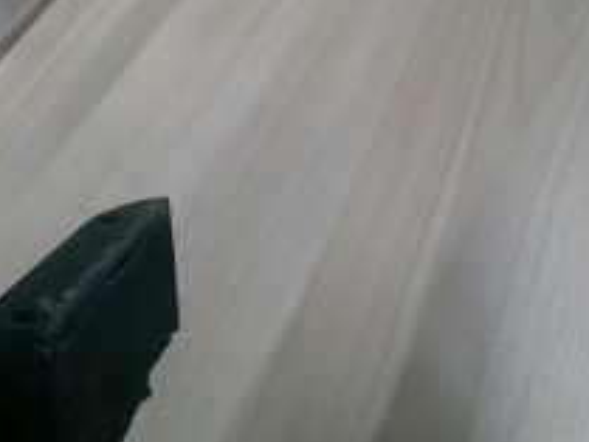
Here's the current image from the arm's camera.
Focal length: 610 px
Input: Determine whether point (116, 150) is positioned at a distance of less than 80 mm from the camera. (yes/no)
Output: no
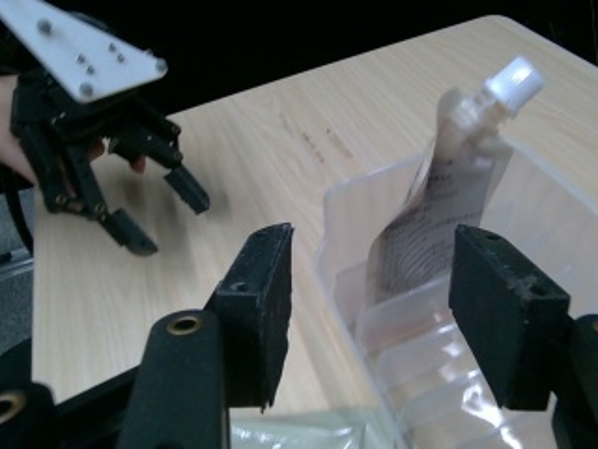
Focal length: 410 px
Input: Determine whether point (402, 238) is positioned at a distance of less than 400 mm from the camera. (yes/no)
Output: yes
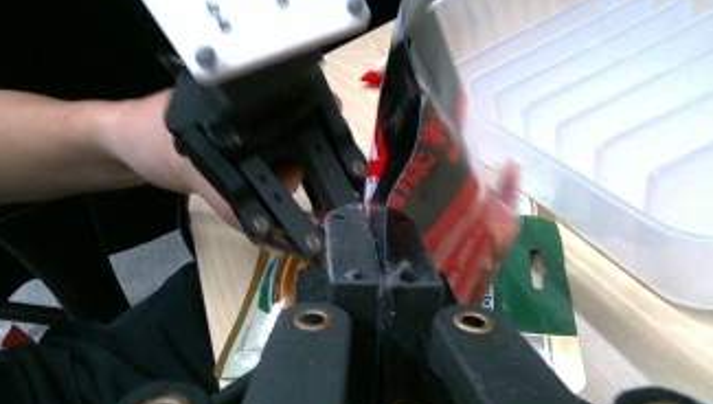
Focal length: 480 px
Input: Determine whether point (53, 203) is positioned at a distance of less than 200 mm from the camera. (yes/no)
Output: no
